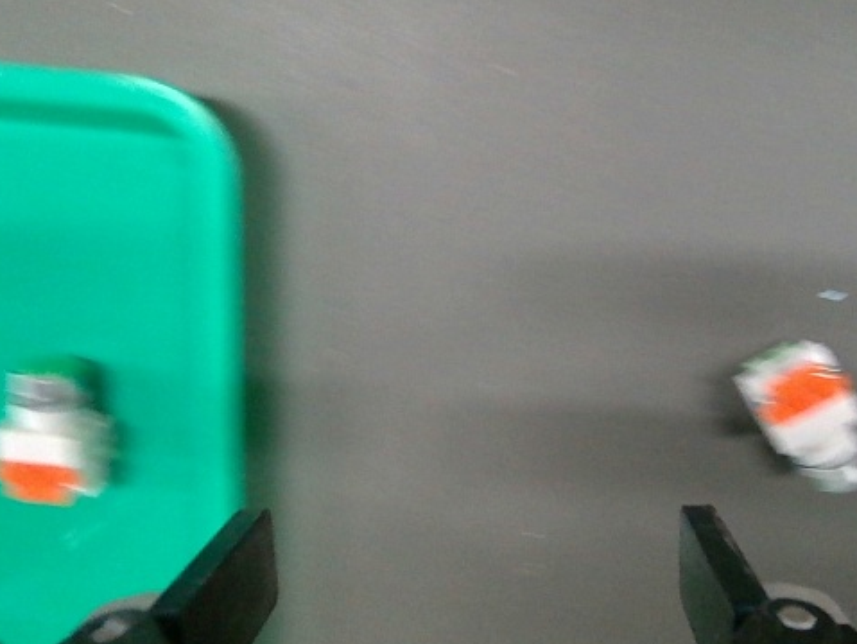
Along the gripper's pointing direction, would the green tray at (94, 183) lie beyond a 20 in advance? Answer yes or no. No.
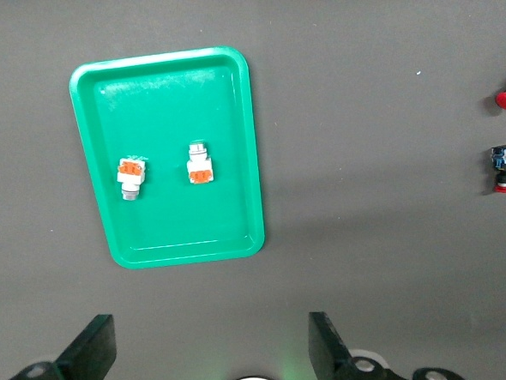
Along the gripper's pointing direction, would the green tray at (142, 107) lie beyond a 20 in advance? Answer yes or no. No.
